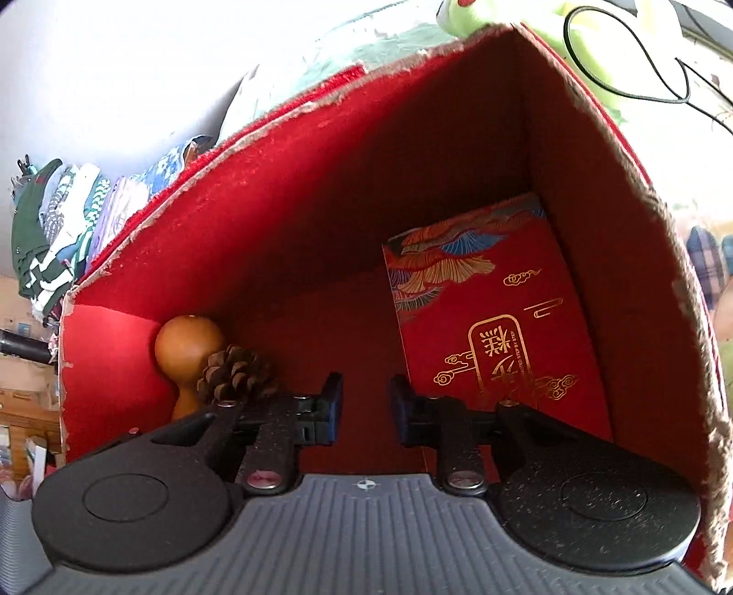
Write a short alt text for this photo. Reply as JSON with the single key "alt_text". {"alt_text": "A black gripper over an open red box with a few items inside, seen from above."}
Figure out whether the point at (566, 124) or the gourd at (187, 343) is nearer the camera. point at (566, 124)
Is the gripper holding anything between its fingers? No, the gripper's fingers are open with nothing held between them.
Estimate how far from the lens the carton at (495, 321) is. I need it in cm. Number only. 13.9
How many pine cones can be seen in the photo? There is one pine cone.
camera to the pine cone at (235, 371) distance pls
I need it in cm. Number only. 19.3
